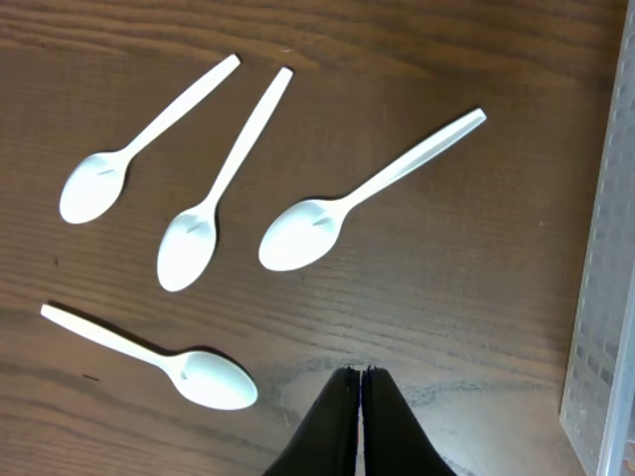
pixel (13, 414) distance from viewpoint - 0.339m
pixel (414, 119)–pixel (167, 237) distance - 0.182m
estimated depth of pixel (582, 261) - 0.245m
